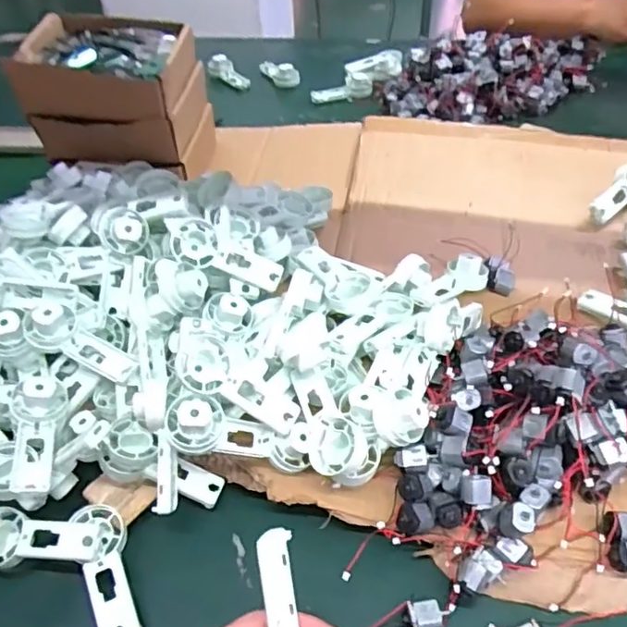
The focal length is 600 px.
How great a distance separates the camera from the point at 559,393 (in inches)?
14.79

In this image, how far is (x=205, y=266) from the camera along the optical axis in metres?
0.49

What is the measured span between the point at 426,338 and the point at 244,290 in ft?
0.51

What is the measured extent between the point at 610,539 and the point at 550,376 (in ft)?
0.37

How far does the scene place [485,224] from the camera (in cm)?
63.1

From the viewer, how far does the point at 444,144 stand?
727 mm

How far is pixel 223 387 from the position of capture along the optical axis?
0.41 meters

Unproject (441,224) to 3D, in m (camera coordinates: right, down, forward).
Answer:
(0.134, -0.092, 0.630)

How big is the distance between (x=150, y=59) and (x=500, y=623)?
0.64 m

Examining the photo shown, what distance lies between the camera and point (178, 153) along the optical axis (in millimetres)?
686

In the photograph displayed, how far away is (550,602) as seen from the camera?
37.6 cm

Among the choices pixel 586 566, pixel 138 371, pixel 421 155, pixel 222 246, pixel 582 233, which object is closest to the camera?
pixel 586 566

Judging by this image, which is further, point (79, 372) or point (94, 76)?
point (94, 76)

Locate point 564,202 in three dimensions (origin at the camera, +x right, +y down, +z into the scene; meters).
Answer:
(0.275, -0.120, 0.664)

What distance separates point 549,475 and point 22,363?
1.329 ft

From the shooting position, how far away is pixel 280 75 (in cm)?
96.2

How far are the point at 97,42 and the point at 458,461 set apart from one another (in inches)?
24.26

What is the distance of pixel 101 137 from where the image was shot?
2.254ft

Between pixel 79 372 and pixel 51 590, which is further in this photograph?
pixel 79 372

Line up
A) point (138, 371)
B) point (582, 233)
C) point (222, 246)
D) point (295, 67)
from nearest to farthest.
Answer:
point (138, 371) → point (222, 246) → point (582, 233) → point (295, 67)

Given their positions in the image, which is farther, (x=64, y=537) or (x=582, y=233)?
(x=582, y=233)

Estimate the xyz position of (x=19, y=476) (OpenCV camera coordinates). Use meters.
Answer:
(-0.202, 0.112, 0.403)

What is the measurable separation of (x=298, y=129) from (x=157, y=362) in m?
0.46
